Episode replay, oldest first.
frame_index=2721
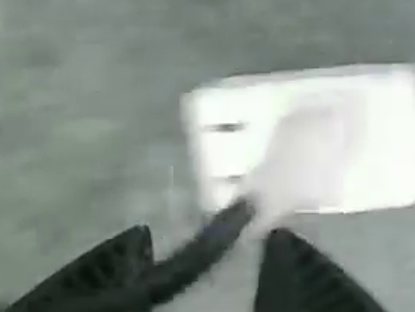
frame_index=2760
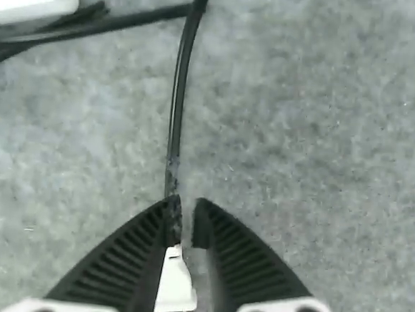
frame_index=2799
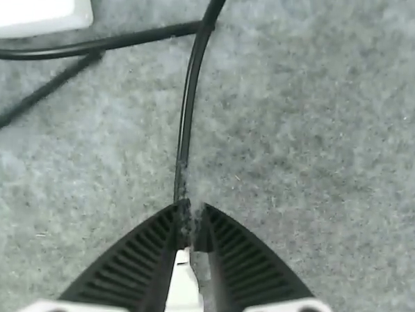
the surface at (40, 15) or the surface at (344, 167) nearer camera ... surface at (40, 15)
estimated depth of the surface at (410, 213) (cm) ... 15.3
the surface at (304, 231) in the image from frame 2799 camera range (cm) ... 15.4
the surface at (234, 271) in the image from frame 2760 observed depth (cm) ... 9.3
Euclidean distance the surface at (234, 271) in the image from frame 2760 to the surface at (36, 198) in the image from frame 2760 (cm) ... 10.4
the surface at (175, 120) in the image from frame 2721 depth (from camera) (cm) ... 17.1
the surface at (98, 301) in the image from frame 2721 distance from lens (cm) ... 10.9
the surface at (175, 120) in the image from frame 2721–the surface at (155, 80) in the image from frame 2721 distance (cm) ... 1.2
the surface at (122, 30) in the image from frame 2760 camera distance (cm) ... 13.5
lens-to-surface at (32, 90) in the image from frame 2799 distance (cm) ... 14.2
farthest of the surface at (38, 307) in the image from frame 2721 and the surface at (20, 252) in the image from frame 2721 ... surface at (20, 252) in the image from frame 2721
